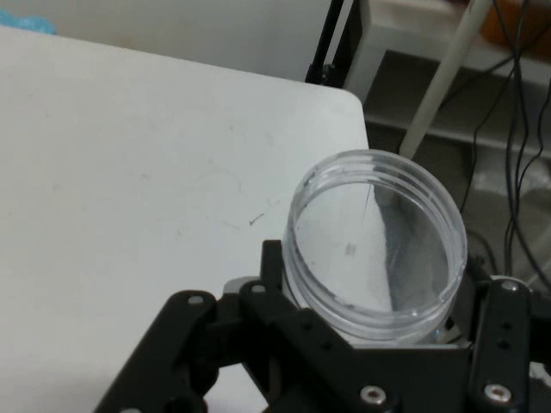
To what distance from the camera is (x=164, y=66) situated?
68.2 cm

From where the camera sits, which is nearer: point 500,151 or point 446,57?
point 446,57

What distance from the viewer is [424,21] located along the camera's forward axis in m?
1.096

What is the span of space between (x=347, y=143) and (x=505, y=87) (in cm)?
95.6

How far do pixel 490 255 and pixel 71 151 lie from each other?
1047 mm

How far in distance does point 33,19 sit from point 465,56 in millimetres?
780

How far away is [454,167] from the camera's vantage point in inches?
57.53

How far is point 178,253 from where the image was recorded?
1.649 ft

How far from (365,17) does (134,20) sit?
1.546ft

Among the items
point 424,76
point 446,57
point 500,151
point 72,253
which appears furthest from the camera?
point 500,151

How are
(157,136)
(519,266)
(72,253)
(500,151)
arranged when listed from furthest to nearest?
1. (500,151)
2. (519,266)
3. (157,136)
4. (72,253)

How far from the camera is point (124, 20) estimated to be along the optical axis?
1.032 metres

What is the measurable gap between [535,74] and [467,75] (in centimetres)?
14.4

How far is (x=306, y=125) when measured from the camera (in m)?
0.664

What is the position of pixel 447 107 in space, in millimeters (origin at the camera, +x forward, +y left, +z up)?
(1307, -425, 248)

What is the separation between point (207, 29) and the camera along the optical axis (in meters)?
1.058

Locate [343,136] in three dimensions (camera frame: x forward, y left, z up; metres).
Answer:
(0.665, -0.085, 0.090)

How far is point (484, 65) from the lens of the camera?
1.104 m

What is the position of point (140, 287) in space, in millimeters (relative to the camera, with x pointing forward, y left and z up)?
(472, 122, -74)

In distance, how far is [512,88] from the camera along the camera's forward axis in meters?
1.423

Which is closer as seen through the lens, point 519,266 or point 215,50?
point 215,50

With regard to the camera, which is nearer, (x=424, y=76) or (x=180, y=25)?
(x=180, y=25)

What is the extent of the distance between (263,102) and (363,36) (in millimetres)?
503
